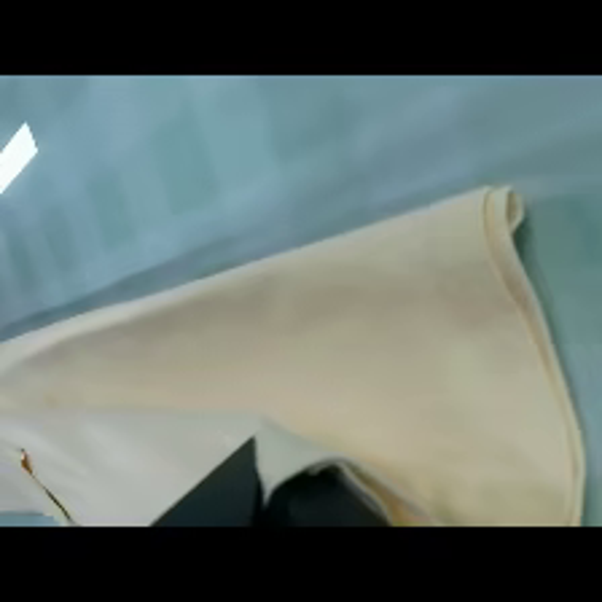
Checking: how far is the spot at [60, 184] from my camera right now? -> 36.9 centimeters
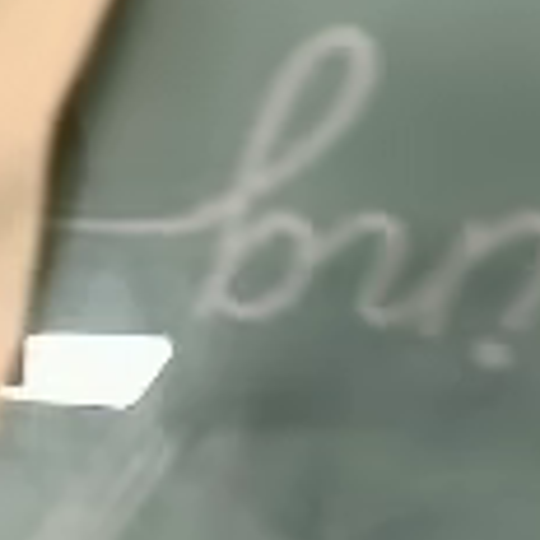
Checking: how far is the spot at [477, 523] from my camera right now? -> 15.2 centimeters
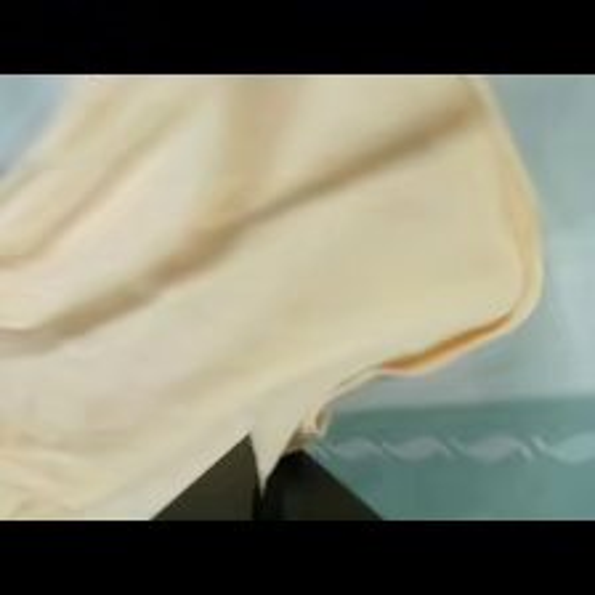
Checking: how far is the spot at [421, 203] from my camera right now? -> 24.9 centimeters
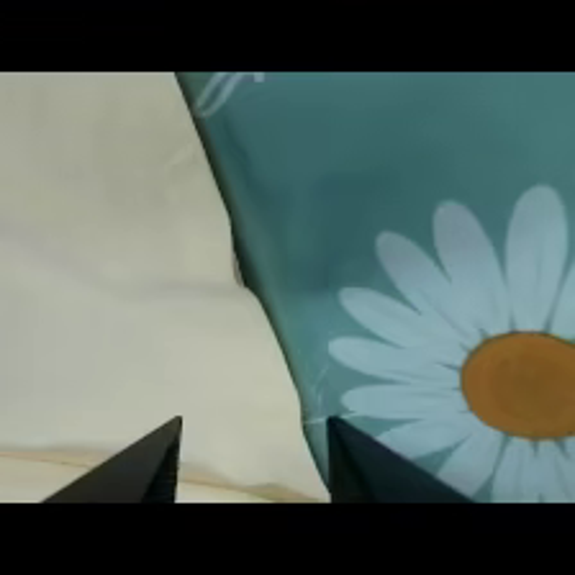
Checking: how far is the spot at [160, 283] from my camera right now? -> 22.2 centimeters
